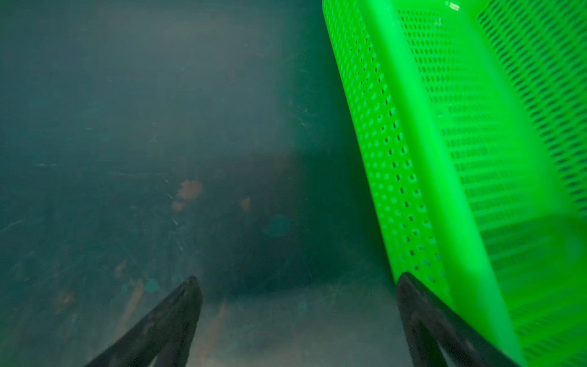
Where in the image do you see the green perforated basket, and how far from the camera (in cm)?
(444, 159), 9.5 cm
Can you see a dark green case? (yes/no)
no
